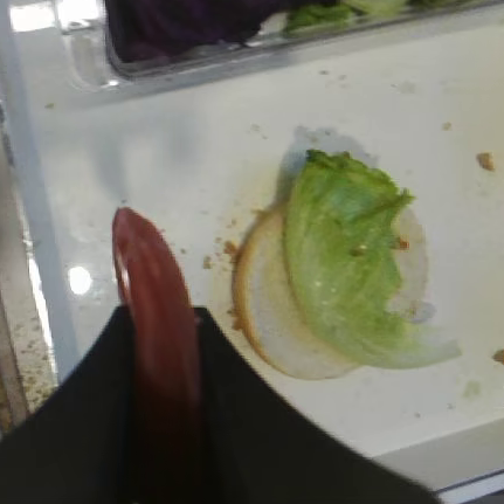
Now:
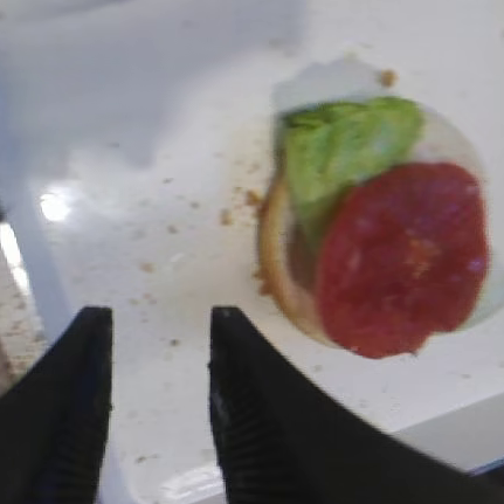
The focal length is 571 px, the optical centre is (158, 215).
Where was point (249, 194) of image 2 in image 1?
[227, 244]
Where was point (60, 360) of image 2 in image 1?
on the gripper
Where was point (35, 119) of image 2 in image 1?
[61, 180]
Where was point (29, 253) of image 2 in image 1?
[51, 283]
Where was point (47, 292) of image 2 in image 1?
[63, 317]
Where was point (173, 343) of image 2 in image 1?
hidden
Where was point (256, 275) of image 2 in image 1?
[230, 312]
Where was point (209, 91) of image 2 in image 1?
[195, 163]
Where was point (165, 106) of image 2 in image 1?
[160, 173]
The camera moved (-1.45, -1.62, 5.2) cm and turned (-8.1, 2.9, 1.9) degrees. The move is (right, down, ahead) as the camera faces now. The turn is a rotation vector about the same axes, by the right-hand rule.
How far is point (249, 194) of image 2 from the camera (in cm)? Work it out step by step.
In image 1: (227, 244)
Lens distortion: small
Without the rotation = (227, 244) rotated by (8.1, -2.9, -1.9) degrees = (198, 161)
Parallax in x = 198 - 249 = -51 px
Pixels from centre = 198 - 158 = 40 px
Depth = (focal length · move right - pixels from centre · move ahead) / parallax = (571 · (-1.45) - 40 · 5.2) / (-51) = (-827.95 - 208) / (-51) = -1035.95 / (-51) = 20.3 cm
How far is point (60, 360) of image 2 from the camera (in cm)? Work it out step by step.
In image 1: it moves with the camera, so can't triangulate
Estimated depth ≈ 9.2 cm
